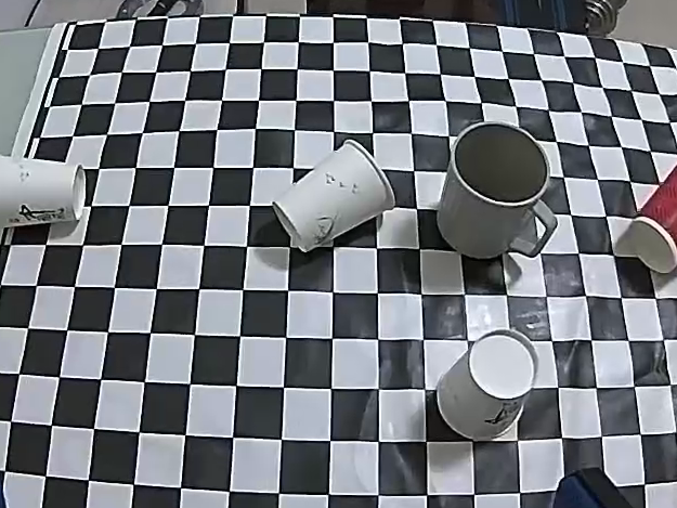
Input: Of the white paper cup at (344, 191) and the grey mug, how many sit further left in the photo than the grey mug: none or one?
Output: One.
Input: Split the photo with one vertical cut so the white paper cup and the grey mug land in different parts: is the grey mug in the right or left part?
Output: Right.
